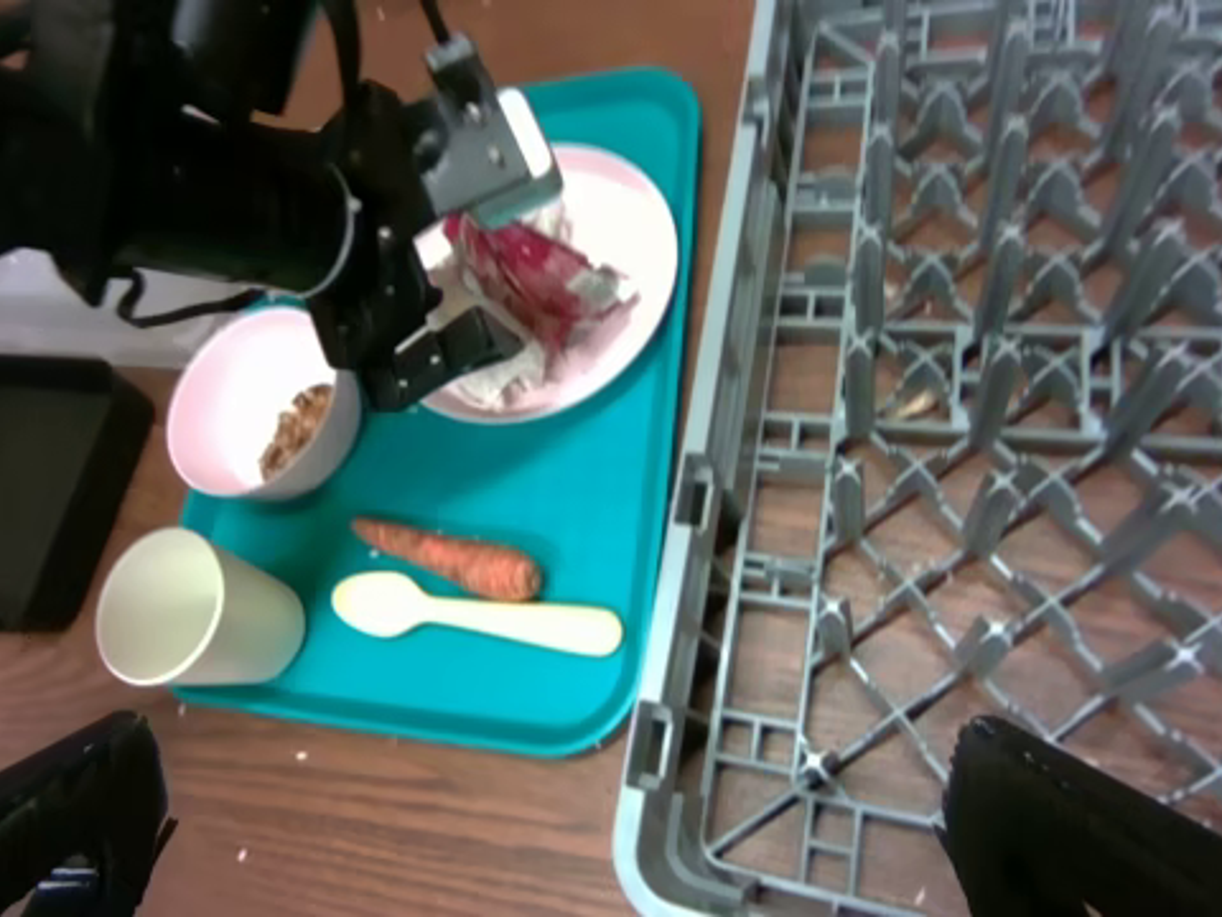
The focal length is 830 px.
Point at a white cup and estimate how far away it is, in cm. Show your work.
Location: (199, 620)
Edges: (98, 606), (301, 606)
Span in pixels = 301 - 98 = 203 px
True span ≈ 10.0 cm
Depth = focal length * true span / span in pixels = 830 * 10.0 / 203 = 40.9 cm
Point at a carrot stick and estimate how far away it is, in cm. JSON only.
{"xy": [490, 569], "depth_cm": 41.5}
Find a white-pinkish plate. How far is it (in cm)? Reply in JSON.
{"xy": [625, 233], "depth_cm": 48.3}
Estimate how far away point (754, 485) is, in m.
0.399
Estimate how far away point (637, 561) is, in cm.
41.5
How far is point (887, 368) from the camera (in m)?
0.409
